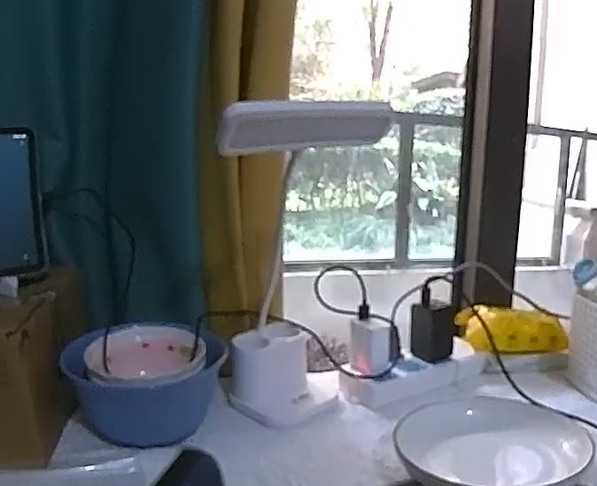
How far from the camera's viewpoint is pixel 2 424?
40.9 centimetres

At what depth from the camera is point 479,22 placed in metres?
0.677

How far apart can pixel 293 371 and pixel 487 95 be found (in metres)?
0.426

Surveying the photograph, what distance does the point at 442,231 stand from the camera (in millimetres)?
874

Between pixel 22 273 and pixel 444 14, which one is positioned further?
pixel 444 14

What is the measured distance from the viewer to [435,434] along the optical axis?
47.6 cm

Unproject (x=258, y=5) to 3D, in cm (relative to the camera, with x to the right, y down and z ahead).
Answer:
(-5.1, -23.3, 50.5)

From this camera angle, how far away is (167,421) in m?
0.461

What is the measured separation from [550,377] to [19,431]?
597 mm

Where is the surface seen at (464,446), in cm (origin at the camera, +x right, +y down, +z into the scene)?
(14.8, 18.8, 45.9)

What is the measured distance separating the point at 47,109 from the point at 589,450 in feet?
2.198

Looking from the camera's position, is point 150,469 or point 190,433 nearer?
point 150,469

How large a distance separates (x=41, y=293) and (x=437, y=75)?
0.618 meters

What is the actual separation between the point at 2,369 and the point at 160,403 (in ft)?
0.476

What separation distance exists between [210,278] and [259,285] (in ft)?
0.188

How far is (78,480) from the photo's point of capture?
0.418 meters

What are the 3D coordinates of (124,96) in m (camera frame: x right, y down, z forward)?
(-0.199, -0.162, 0.571)

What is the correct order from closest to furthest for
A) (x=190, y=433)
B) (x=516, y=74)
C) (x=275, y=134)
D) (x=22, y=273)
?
(x=275, y=134), (x=190, y=433), (x=22, y=273), (x=516, y=74)

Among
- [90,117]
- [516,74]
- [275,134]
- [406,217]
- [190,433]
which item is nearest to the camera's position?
[275,134]

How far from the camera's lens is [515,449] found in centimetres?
44.6

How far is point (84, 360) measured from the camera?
1.563 feet

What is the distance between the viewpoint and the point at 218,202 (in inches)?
22.67
